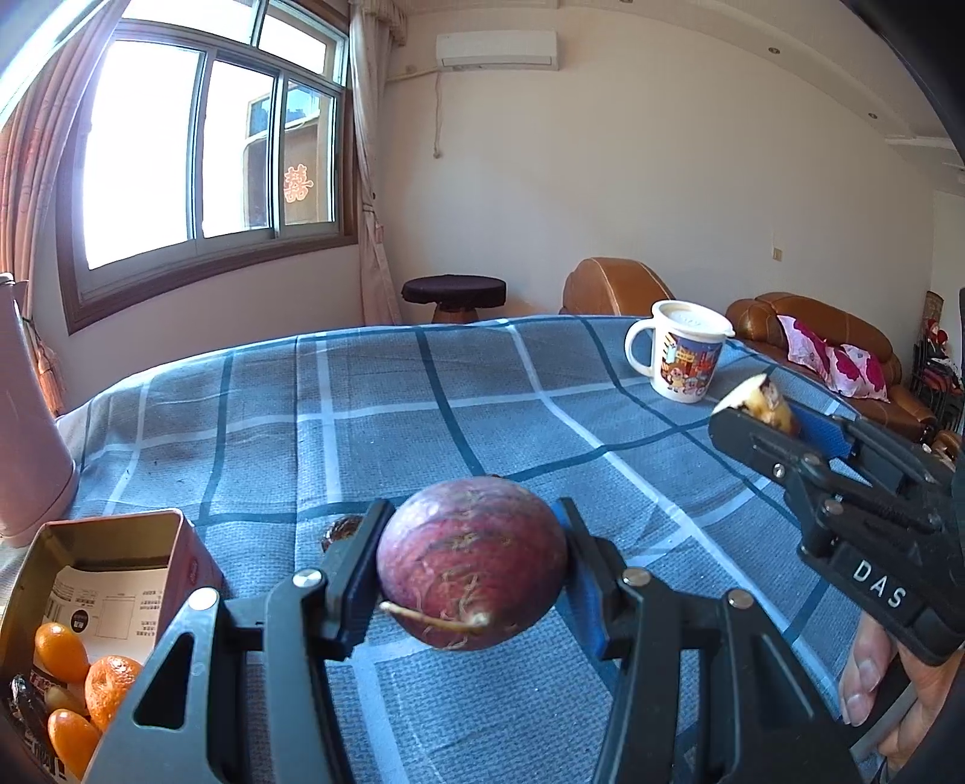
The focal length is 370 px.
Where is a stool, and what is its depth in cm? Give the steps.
Pixel: (454, 296)
Edge pixels: (403, 299), (506, 299)
Apparent span = 506 - 403 = 103 px
Real span ≈ 57.1 cm
Depth = focal length × real span / apparent span = 370 × 57.1 / 103 = 205.1 cm
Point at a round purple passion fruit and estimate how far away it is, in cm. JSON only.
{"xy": [472, 570], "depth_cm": 7.3}
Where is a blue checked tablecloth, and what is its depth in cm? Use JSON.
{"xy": [423, 410], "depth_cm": 32.4}
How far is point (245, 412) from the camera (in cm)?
28.6
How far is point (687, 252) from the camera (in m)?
1.992
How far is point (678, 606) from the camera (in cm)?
6.3
